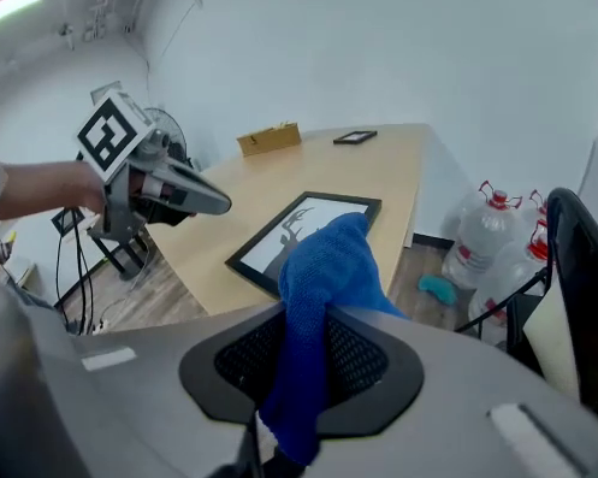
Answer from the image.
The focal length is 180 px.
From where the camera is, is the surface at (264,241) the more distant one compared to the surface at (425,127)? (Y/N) N
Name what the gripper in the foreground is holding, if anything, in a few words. A blue cloth
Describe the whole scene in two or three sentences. A light wooden table stands by a white wall, with a black-framed picture, a smaller dark-framed item and a cardboard box on it. A person's arm reaches in from the left beside a gripper device bearing a black-and-white marker, while another gripper in the foreground has a blue cloth. Large clear plastic bottles with red handles sit on the floor to the right, near a black chair.
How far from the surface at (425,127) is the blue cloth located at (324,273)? roughly 861 millimetres
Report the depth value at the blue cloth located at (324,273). roughly 103 millimetres
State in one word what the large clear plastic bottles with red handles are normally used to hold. Water
